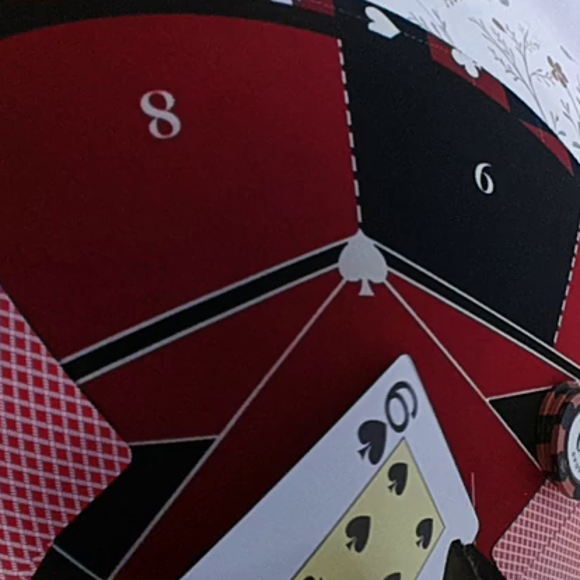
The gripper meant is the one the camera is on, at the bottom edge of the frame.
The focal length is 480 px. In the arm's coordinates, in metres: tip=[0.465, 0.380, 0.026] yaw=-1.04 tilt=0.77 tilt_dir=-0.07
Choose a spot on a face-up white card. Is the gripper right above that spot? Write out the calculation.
Face-up white card: pixel (328, 573)
Going straight down, the gripper lands at: (335, 571)
Offset right in the image ≈ -0.001 m
Offset up in the image ≈ 0.000 m
Image right, in the arm's axes = (cos(yaw), sin(yaw)) = (cos(-1.04), sin(-1.04)) = (0.506, -0.862)
Image up, in the arm's axes = (-sin(yaw), cos(yaw)) = (0.862, 0.506)
Move = offset right * image right + offset up * image up = -0.001 * (0.506, -0.862) + 0.000 * (0.862, 0.506) = (-0.001, 0.001) m
Target = tip + move = (0.465, 0.380) + (-0.001, 0.001) = (0.464, 0.381) m
Length of the move = sqrt((-0.001)^2 + 0.001^2) = 0.001 m
Lined up (within 0.02 m)? 0.001 < 0.02, so yes
